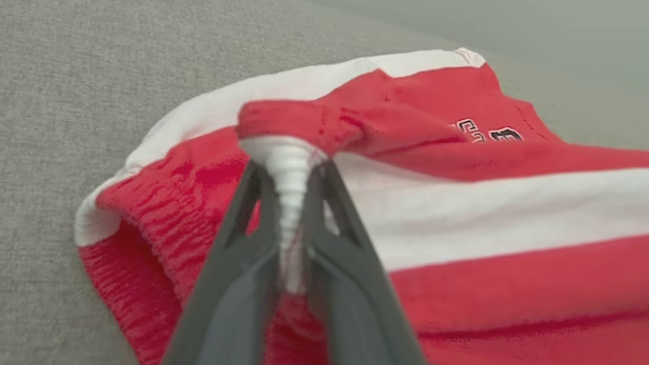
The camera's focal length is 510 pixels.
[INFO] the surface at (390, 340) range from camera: 6.6 centimetres
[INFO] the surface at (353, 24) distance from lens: 36.0 centimetres
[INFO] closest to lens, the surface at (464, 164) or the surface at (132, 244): the surface at (464, 164)
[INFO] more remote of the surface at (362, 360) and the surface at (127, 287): the surface at (127, 287)
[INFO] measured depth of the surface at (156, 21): 25.8 centimetres
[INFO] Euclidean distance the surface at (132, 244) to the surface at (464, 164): 10.3 centimetres
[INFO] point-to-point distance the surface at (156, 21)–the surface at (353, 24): 15.1 centimetres
